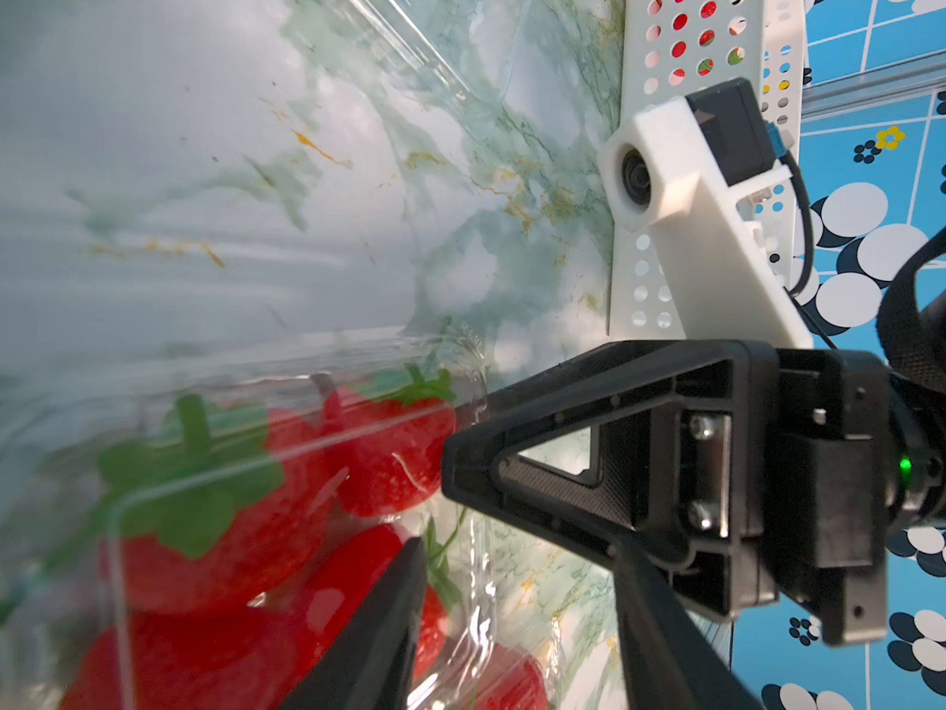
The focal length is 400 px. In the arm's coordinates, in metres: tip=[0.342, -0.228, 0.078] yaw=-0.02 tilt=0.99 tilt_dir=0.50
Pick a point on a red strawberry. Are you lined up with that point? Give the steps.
Red strawberry: at (219, 664)
Going straight down, the gripper lands at: (400, 507)
Error right in the image ≈ -0.048 m
Error up in the image ≈ -0.012 m
Image right, in the arm's axes = (cos(yaw), sin(yaw)) = (cos(-0.02), sin(-0.02)) = (1.000, -0.020)
Image up, in the arm's axes = (-sin(yaw), cos(yaw)) = (0.020, 1.000)
Move = error right × image right + error up × image up = -0.048 × (1.000, -0.020) + (-0.012) × (0.020, 1.000) = (-0.048, -0.011) m
Goal = tip + move = (0.342, -0.228) + (-0.048, -0.011) = (0.294, -0.239) m
Distance to move = √((-0.048)² + (-0.011)²) = 0.049 m
Lined up (within 0.02 m)? 0.049 ≥ 0.02, so no
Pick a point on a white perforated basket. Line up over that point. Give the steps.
White perforated basket: at (720, 35)
Going straight down, the gripper lands at: (400, 507)
Error right in the image ≈ 0.174 m
Error up in the image ≈ 0.198 m
Image right, in the arm's axes = (cos(yaw), sin(yaw)) = (cos(-0.02), sin(-0.02)) = (1.000, -0.020)
Image up, in the arm's axes = (-sin(yaw), cos(yaw)) = (0.020, 1.000)
Move = error right × image right + error up × image up = 0.174 × (1.000, -0.020) + 0.198 × (0.020, 1.000) = (0.178, 0.195) m
Goal = tip + move = (0.342, -0.228) + (0.178, 0.195) = (0.520, -0.033) m
Distance to move = √(0.178² + 0.195²) = 0.264 m
Lined up before the move (within 0.02 m)? 0.264 ≥ 0.02, so no
